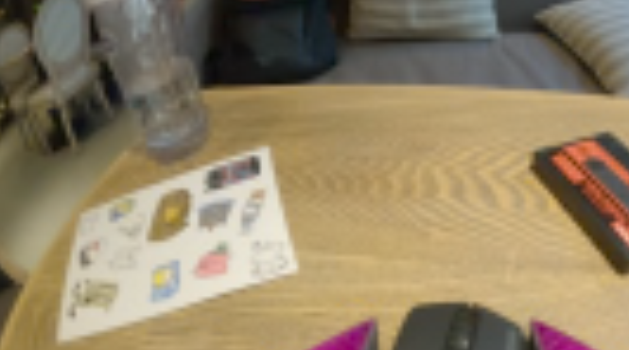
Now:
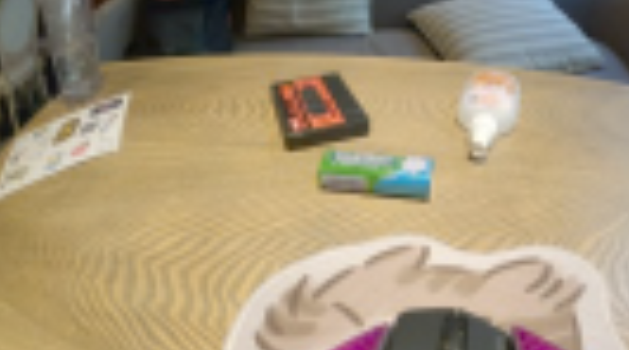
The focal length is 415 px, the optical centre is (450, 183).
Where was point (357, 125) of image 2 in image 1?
out of view
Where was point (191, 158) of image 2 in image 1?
[465, 299]
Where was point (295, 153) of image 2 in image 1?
out of view
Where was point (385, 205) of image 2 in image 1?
out of view
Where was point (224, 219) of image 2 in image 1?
out of view
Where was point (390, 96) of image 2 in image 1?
out of view
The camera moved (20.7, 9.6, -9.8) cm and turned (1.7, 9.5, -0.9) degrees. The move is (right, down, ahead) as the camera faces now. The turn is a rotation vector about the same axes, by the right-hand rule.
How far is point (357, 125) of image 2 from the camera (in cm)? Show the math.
Same point in image 1: out of view, so can't triangulate
Depth by eye ≈ 36.8 cm
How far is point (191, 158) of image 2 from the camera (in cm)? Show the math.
Same point in image 1: (465, 299)
Lens distortion: too large to triangulate
Depth by eye ≈ 32.6 cm
